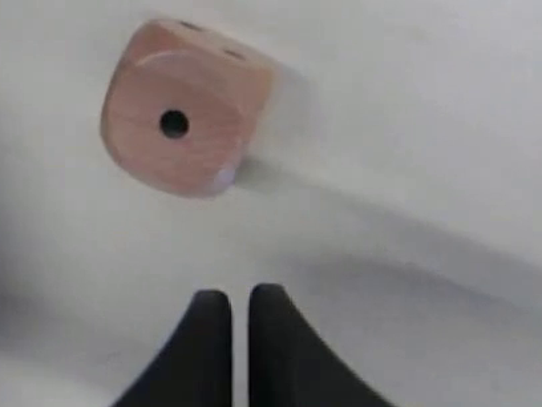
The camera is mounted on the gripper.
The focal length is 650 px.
Could you estimate how far pixel x=528, y=323 is from the camera in cm? Roughly is fine.
=> 16
Please compute the straight-line distance between pixel x=380, y=158 and pixel x=388, y=29. Answer in cm. Roughly is fine.
=> 3
I'd like the distance from the camera to pixel x=536, y=79. Answer in cm. Roughly is fine.
=> 15
Kindly provide the distance between pixel x=98, y=32 and pixel x=404, y=349. Answer in cm. Roughly is fine.
=> 11
Depth reading at pixel x=68, y=173 in cm? Roughly is fine.
=> 16
Can you tell how far pixel x=388, y=29 is from the camera in cm? Roughly is fine.
=> 14
